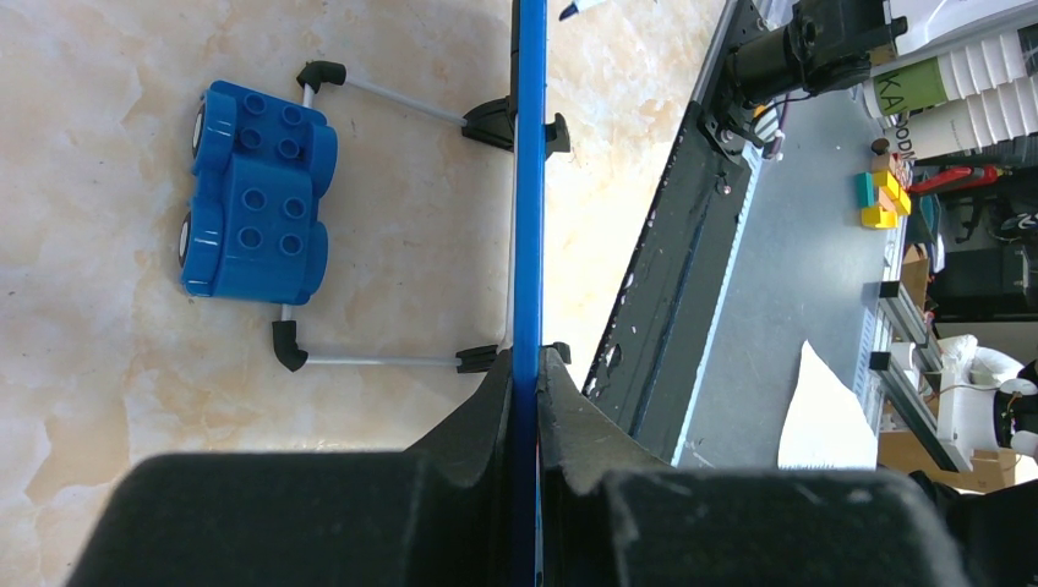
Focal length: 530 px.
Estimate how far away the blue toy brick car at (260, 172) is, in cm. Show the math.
True span ≈ 9.2 cm
Edges: (248, 299), (268, 96)
Apparent span = √((268 - 248)² + (299 - 96)²) = 204 px
Distance from the camera = focal length · true span / apparent span = 530 · 9.2 / 204 = 23.9 cm
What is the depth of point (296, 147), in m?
0.241
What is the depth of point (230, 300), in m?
0.243
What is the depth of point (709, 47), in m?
0.539
